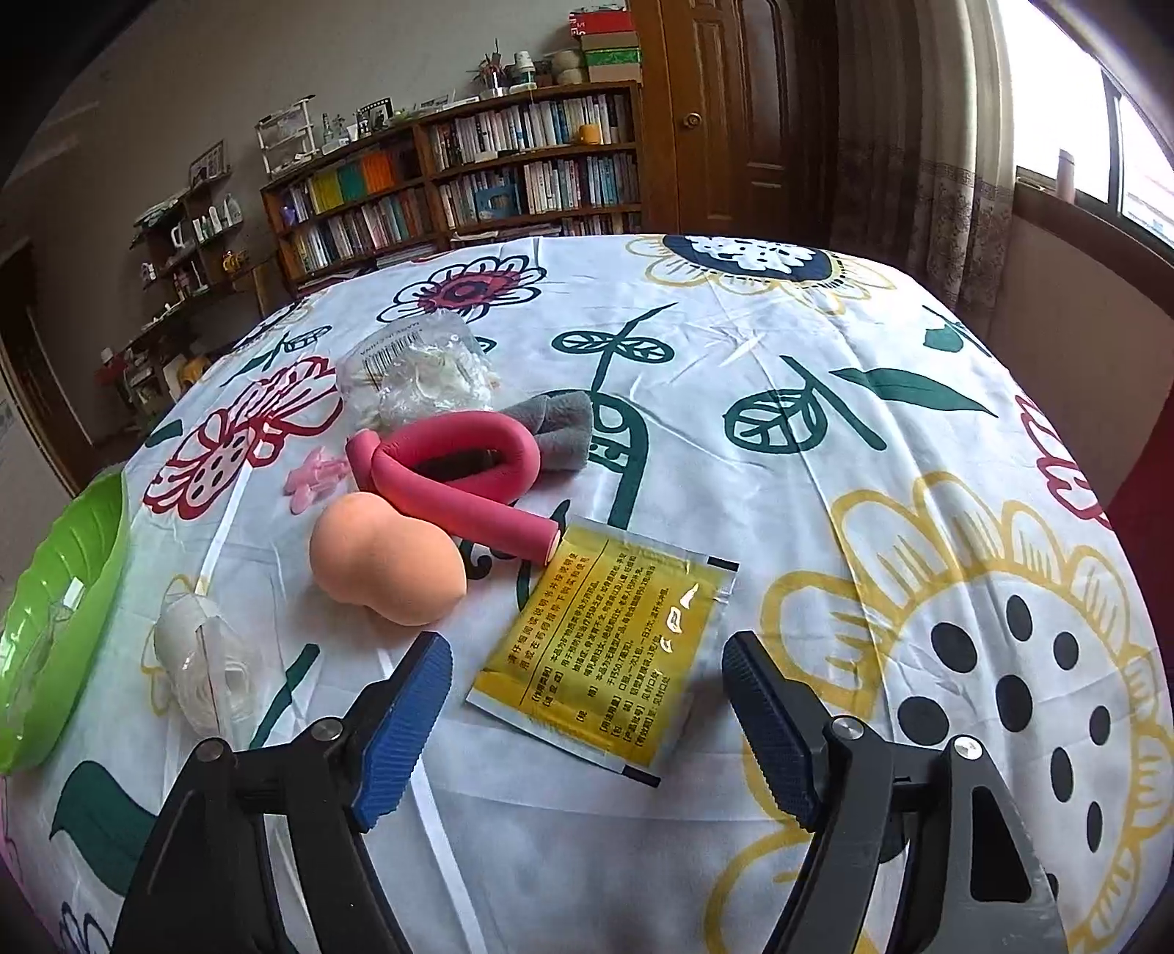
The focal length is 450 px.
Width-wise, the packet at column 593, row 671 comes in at 5.5 centimetres.
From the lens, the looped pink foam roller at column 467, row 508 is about 14.2 centimetres away.
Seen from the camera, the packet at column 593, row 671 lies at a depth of 12.3 centimetres.
